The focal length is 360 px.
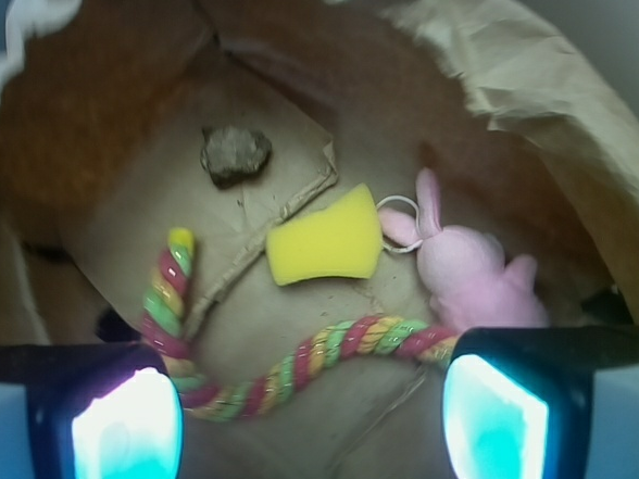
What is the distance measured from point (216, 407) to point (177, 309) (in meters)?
0.055

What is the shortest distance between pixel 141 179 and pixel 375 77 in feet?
0.489

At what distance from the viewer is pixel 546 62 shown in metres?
0.093

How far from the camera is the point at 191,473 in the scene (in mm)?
181

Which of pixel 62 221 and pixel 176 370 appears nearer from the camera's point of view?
pixel 176 370

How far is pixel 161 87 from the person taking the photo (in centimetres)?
20.1

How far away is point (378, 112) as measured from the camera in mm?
201

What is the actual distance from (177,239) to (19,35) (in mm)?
110

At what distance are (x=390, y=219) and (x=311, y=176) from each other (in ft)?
0.170

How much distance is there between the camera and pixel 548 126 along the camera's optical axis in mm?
94

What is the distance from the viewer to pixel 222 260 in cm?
20.3

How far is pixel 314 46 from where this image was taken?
18.0cm

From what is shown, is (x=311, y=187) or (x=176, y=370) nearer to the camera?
(x=176, y=370)

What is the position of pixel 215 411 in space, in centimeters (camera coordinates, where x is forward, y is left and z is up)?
(17.3, 5.1, -8.6)

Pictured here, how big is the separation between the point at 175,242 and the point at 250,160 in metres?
0.058

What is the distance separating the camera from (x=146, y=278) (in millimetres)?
205

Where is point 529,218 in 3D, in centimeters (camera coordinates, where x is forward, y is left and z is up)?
(18.7, -10.8, 1.1)

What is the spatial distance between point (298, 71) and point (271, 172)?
0.198 ft

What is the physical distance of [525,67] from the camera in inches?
3.67

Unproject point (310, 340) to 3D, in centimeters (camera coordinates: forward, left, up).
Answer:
(18.8, 0.5, -5.3)
